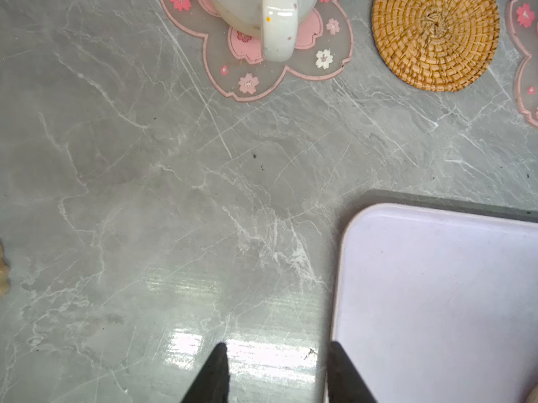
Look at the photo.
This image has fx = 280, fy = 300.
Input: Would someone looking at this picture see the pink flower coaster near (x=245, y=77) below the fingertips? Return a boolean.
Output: False.
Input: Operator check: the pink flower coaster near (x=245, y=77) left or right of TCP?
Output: Looks like left.
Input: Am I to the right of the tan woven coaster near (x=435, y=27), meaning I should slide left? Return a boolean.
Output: false
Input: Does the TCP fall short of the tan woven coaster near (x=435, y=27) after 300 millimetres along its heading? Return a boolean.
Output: false
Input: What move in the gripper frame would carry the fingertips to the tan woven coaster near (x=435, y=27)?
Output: Shift 12.7 centimetres right, 10.4 centimetres up and 20.0 centimetres forward.
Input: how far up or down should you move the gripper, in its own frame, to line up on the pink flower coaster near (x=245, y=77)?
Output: You'd move 7.0 centimetres up.
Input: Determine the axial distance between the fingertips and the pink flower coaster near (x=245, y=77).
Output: Looks like 17.1 centimetres.
